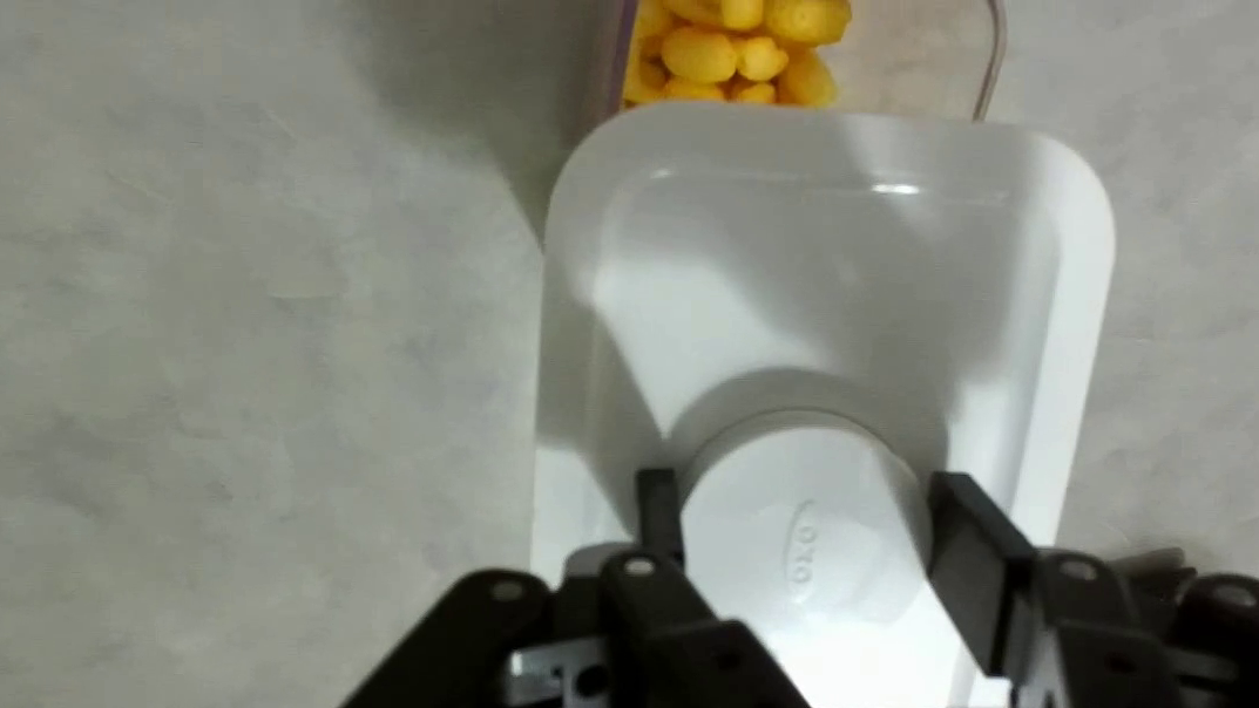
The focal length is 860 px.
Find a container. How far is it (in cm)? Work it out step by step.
Position in the image: (827, 271)
Edges: (539, 384), (1077, 431)
Apparent size = √((1077 − 539)² + (431 − 384)²) = 540 px
Actual size ≈ 10.3 cm
Distance from the camera = focal length × actual size / apparent size = 860 × 10.3 / 540 = 16.4 cm
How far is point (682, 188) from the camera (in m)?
0.15
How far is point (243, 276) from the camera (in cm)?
37.5
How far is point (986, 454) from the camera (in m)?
0.17
